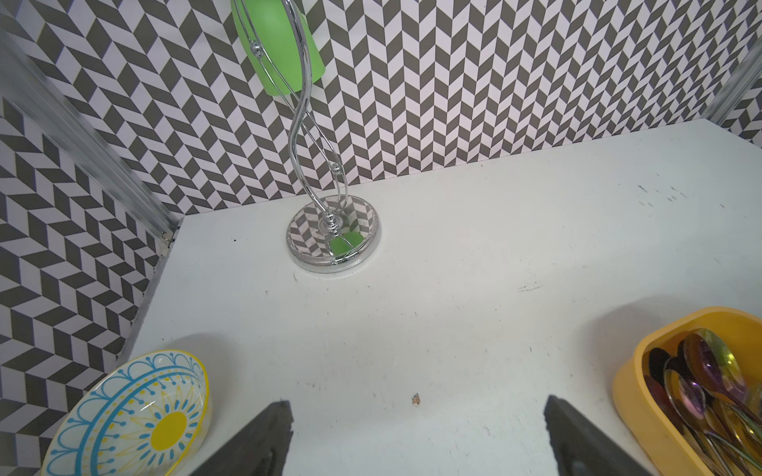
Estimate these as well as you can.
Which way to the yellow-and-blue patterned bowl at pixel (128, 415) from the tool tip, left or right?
left
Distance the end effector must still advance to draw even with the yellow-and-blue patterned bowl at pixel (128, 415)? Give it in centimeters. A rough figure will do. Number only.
11
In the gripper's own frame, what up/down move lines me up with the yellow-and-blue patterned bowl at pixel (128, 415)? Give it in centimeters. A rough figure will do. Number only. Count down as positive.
17
